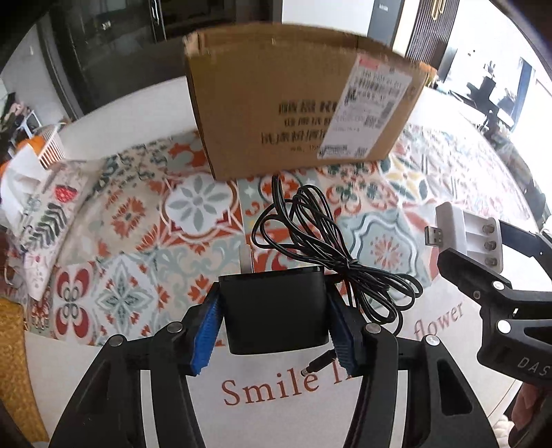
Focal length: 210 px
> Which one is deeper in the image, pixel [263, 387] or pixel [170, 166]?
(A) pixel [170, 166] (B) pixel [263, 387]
(A)
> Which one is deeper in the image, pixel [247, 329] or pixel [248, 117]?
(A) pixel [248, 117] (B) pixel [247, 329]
(A)
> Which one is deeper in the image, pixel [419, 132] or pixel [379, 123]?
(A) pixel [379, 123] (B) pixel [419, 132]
(B)
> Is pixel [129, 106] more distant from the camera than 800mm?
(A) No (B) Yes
(A)
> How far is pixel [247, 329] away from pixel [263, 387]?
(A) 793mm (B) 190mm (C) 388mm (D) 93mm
(D)
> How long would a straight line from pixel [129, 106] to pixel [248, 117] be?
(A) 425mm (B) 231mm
(A)
